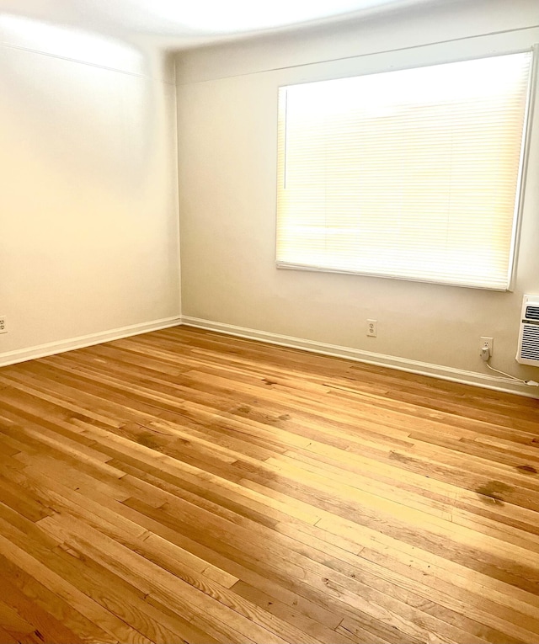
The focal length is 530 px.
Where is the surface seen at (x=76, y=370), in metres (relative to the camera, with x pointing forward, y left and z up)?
(4.05, 1.48, -0.37)

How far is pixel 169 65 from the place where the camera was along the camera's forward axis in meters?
5.10

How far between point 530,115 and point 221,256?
9.40 ft

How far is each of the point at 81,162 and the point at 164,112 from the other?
1112 mm

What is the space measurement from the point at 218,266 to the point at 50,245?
1.55 meters

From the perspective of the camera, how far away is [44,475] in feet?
8.29

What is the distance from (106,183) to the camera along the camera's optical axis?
472cm

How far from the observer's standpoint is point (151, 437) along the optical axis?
116 inches

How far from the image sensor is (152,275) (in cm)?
529

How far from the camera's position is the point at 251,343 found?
195 inches

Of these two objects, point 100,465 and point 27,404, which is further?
point 27,404

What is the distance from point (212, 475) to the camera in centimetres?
256

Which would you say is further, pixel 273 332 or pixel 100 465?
pixel 273 332

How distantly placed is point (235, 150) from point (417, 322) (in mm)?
2289

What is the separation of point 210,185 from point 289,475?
3.34 meters

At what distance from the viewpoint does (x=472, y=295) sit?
12.4 feet

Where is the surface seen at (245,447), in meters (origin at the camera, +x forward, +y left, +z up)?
(2.85, 0.13, -0.67)

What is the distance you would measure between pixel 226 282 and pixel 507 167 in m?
2.68

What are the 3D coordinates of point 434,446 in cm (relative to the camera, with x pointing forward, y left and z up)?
(292, -91, -69)

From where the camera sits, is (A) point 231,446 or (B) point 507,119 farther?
(B) point 507,119

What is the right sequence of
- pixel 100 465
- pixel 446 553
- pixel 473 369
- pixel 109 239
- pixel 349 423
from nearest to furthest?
pixel 446 553
pixel 100 465
pixel 349 423
pixel 473 369
pixel 109 239

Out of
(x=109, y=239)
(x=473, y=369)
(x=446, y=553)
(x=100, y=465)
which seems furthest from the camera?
(x=109, y=239)

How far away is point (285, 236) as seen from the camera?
4688 mm
